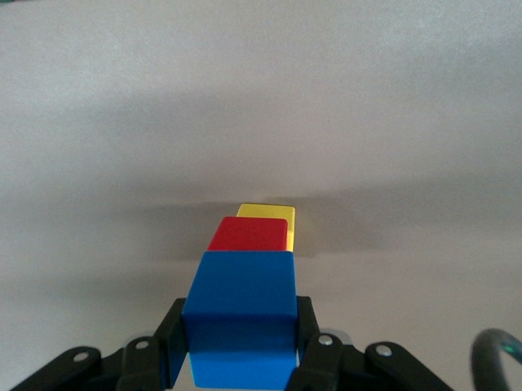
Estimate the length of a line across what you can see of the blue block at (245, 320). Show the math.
True size ≈ 4.8 cm
Opposite edges: (183, 320), (296, 320)
Size in the image = 296 - 183 = 113 px
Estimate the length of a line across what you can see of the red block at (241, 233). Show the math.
True size ≈ 4.8 cm
Opposite edges: (215, 233), (286, 233)
Size in the image = 286 - 215 = 71 px
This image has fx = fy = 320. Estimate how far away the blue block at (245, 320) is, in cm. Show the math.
Distance = focal length × true size / size in the image = 320 × 4.8 / 113 = 13.6 cm
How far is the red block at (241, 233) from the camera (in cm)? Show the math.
Distance = focal length × true size / size in the image = 320 × 4.8 / 71 = 21.6 cm
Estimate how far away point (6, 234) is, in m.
0.337
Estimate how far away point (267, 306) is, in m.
0.136
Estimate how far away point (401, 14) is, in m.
0.222
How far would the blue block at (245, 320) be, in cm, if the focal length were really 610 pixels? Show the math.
Distance = focal length × true size / size in the image = 610 × 4.8 / 113 = 25.9 cm
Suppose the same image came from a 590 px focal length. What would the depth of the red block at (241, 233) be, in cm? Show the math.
Distance = focal length × true size / size in the image = 590 × 4.8 / 71 = 39.9 cm
